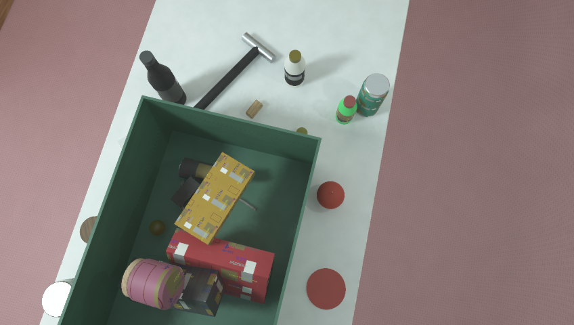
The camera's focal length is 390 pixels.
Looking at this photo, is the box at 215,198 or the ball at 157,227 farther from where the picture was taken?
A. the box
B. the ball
B
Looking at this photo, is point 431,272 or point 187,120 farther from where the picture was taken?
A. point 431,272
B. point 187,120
A
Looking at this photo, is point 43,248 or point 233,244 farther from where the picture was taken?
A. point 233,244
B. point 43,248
B
